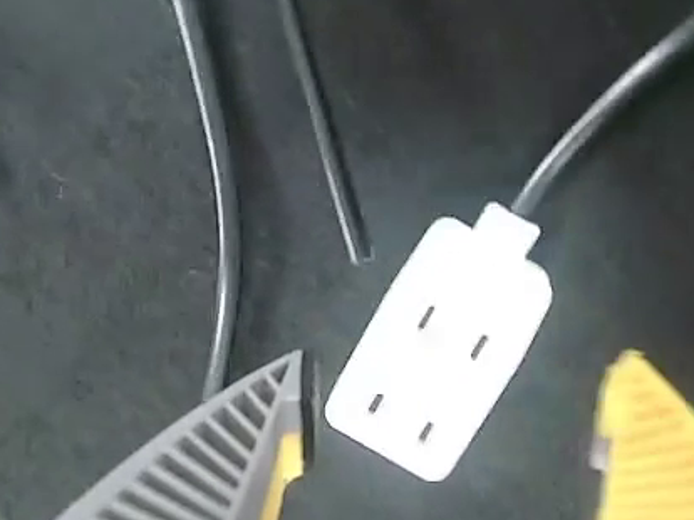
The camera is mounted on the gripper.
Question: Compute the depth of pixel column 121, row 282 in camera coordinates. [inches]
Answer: about 7.1 inches

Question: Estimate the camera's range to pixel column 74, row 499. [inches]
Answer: about 7.7 inches

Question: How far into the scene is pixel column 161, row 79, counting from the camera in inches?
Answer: about 6.6 inches

